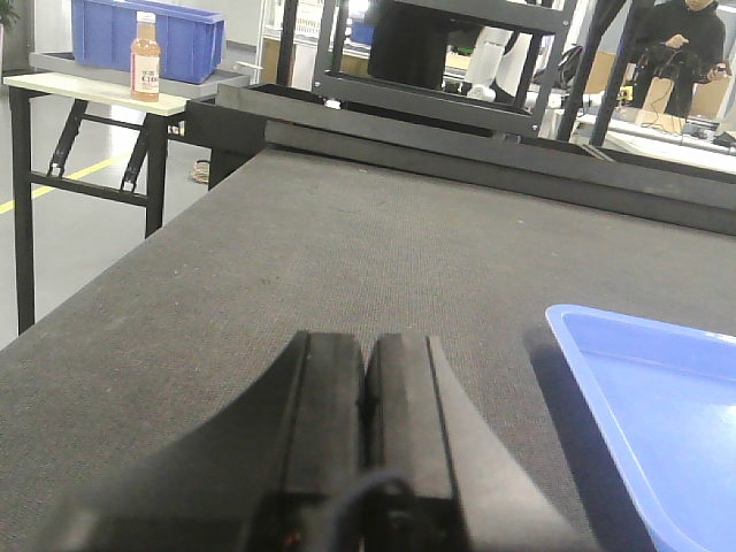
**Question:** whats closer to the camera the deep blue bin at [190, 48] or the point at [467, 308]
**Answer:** The nearer one is the point at [467, 308].

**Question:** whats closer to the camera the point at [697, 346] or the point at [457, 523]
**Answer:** The nearer one is the point at [457, 523].

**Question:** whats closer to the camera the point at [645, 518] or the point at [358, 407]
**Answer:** The nearer one is the point at [358, 407].

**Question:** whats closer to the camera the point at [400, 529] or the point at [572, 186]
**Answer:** The nearer one is the point at [400, 529].

